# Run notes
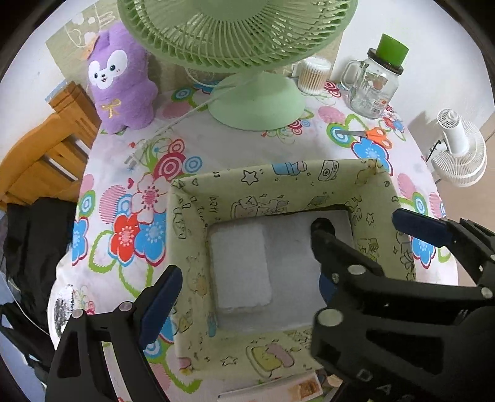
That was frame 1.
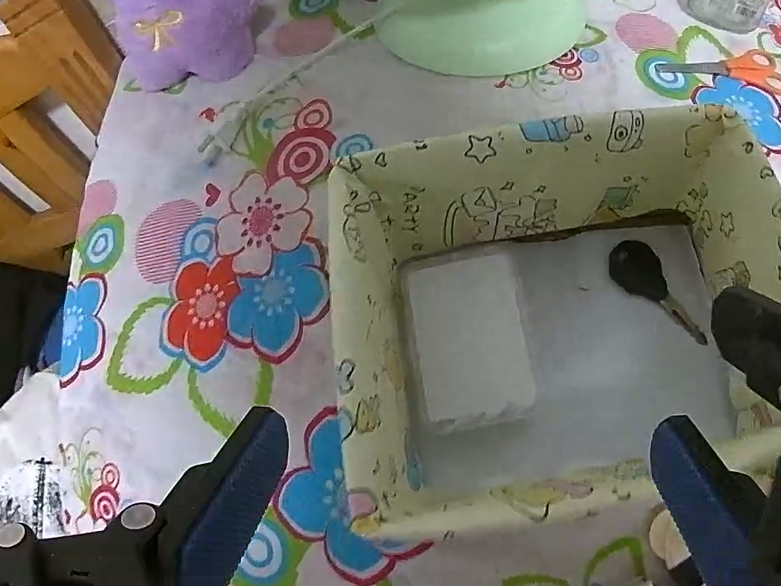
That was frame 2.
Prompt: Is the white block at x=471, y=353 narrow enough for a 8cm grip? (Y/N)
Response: Y

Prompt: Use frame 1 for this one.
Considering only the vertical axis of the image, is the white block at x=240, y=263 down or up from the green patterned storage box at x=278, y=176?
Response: Down

